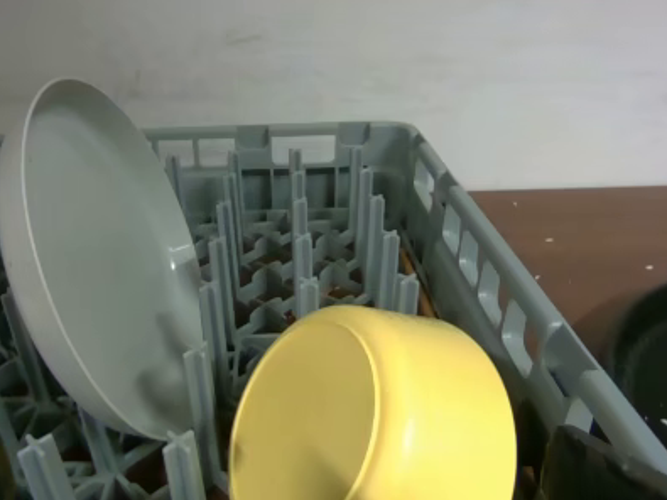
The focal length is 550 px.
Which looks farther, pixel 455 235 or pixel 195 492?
pixel 455 235

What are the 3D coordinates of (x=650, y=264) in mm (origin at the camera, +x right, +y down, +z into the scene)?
(274, 13, 501)

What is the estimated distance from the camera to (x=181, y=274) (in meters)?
0.36

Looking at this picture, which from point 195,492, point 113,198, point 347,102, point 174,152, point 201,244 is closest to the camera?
point 195,492

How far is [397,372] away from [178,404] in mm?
175

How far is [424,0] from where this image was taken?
548 millimetres

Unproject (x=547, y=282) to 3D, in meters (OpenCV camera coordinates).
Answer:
(0.176, 0.028, 0.471)

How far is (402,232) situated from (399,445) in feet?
1.18

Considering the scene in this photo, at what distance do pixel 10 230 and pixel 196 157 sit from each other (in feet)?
1.13

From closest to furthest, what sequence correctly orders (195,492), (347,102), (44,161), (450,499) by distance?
1. (450,499)
2. (195,492)
3. (44,161)
4. (347,102)

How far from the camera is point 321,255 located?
0.48m

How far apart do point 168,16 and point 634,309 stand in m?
0.48

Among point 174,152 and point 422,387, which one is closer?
point 422,387

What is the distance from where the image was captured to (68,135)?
0.880 feet

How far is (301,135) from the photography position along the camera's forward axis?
520mm

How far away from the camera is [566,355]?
24.3 centimetres

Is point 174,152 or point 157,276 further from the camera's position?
point 174,152

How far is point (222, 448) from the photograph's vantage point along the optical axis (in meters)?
0.28

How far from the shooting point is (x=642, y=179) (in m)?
0.66

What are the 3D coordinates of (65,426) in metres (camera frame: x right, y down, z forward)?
(-0.148, 0.098, 0.287)

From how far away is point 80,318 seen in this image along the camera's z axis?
0.25 metres

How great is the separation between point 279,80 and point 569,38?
29.5 cm

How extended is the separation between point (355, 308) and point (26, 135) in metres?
0.14
